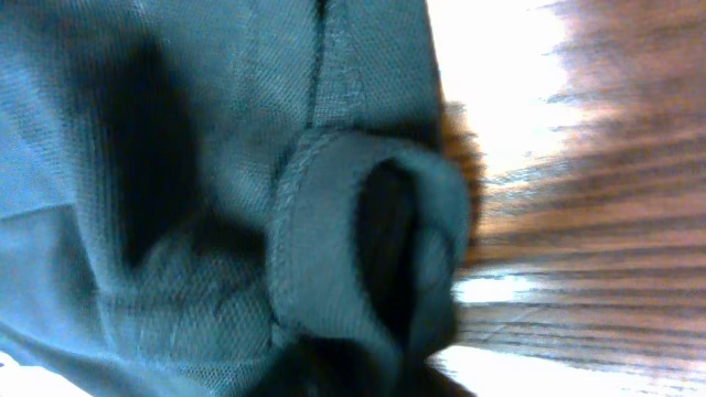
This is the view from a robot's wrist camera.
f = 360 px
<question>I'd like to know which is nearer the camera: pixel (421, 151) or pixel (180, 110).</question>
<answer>Pixel (421, 151)</answer>
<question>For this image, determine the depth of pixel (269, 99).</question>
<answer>8.1 cm</answer>
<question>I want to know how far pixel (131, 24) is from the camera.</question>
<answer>9.1 cm</answer>
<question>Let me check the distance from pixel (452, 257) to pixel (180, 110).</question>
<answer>7.7 cm</answer>
